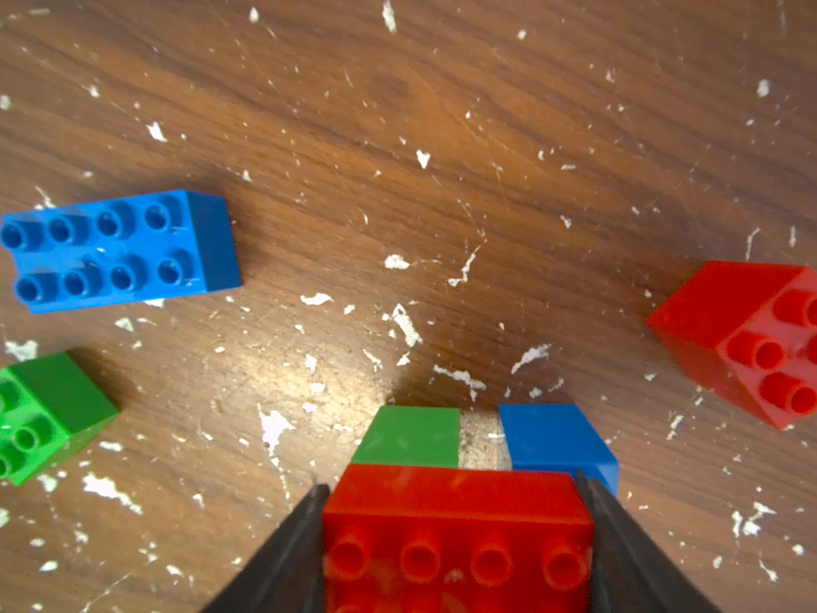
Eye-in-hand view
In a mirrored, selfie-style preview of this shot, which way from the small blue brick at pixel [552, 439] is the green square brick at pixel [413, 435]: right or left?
Right.
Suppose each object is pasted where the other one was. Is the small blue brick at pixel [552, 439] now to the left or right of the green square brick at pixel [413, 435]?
Left.
